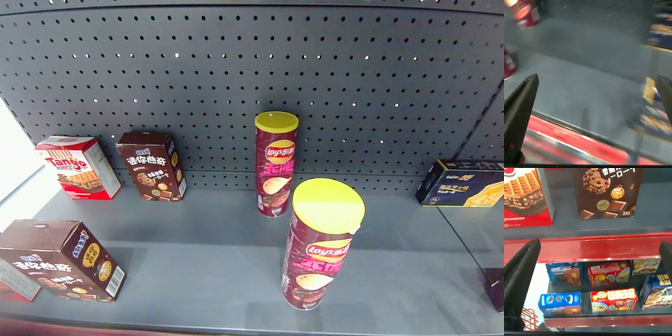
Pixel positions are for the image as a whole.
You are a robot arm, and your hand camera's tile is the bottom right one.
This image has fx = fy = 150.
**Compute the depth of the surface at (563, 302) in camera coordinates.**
Estimated at 49.1 centimeters.

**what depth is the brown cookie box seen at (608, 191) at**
Approximately 21.1 centimeters.

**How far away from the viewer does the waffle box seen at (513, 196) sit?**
Approximately 20.4 centimeters.

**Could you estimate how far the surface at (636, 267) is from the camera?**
59.5 centimeters from the camera.

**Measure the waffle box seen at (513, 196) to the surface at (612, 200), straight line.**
13.7 centimeters or so.

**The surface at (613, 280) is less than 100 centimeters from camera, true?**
Yes.

